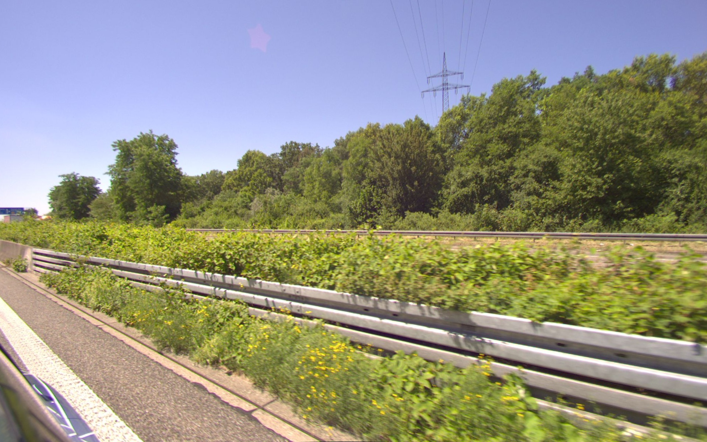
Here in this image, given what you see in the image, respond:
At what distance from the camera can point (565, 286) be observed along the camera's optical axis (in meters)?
2.69

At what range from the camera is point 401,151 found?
98.4 feet

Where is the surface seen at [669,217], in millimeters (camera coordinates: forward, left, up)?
(17791, -15595, 117)

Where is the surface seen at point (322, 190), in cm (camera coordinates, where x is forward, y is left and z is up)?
(4511, 310, 351)

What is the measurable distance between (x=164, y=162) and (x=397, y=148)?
52.8 meters

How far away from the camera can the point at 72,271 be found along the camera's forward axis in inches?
342

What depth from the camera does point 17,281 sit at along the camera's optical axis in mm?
9947

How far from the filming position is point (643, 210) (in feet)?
68.4

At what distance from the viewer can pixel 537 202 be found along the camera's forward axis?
22686 millimetres

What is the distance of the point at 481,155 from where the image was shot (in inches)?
1164

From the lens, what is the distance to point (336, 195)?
45295 millimetres

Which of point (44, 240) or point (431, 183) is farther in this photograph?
point (431, 183)

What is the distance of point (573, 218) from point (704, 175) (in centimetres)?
604

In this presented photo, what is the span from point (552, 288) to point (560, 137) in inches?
1098

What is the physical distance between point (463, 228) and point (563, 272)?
22784mm

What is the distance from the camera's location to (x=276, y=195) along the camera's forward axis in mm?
72814

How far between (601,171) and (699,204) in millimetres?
4597

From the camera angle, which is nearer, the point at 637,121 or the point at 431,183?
the point at 637,121

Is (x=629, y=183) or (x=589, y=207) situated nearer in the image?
(x=629, y=183)

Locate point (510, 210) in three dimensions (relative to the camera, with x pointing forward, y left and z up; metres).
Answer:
(23.44, -10.34, 0.60)

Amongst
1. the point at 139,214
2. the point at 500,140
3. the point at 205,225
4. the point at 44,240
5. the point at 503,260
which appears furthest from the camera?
the point at 139,214

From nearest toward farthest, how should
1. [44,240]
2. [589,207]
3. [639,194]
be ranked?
[44,240], [639,194], [589,207]

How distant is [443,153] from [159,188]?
173 feet
